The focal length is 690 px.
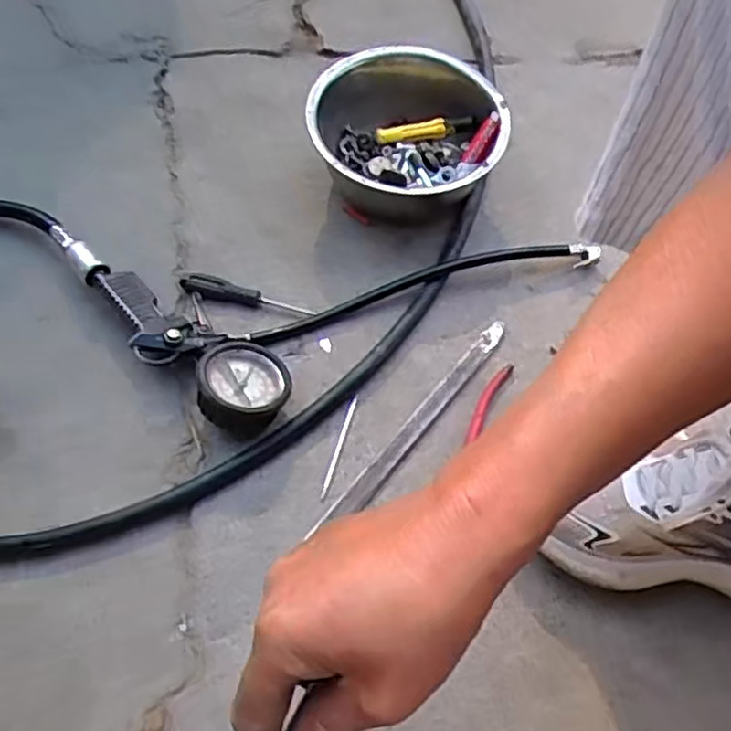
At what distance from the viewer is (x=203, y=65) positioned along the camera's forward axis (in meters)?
0.745

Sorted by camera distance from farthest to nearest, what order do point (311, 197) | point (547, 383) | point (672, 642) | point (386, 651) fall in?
point (311, 197) > point (672, 642) > point (547, 383) > point (386, 651)

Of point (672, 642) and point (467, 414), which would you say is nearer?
point (672, 642)

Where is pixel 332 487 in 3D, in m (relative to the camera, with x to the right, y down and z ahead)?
(-0.026, 0.096, 0.544)

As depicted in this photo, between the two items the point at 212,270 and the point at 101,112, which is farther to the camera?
the point at 101,112

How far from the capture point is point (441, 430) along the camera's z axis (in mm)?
571

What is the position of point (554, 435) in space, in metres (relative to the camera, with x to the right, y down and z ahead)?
(0.068, 0.025, 0.251)

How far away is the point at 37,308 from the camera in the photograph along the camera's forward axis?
1.983 ft

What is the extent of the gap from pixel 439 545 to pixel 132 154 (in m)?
0.580

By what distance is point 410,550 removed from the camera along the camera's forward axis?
0.814ft

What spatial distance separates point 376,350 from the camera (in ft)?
1.954

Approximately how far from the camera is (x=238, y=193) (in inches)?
26.16

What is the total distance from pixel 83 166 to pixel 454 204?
36.0 centimetres

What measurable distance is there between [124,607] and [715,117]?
1.619ft

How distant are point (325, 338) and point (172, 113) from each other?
0.307 m

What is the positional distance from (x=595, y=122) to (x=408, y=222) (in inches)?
10.62

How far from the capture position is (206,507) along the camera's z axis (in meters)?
0.531

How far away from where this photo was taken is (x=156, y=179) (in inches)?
26.69

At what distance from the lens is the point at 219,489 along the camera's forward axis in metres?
0.538

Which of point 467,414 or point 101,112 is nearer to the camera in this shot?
point 467,414

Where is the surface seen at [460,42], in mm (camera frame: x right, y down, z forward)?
(111, -374, 801)

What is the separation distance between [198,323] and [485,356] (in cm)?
24.9

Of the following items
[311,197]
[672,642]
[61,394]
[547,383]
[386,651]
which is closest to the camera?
[386,651]
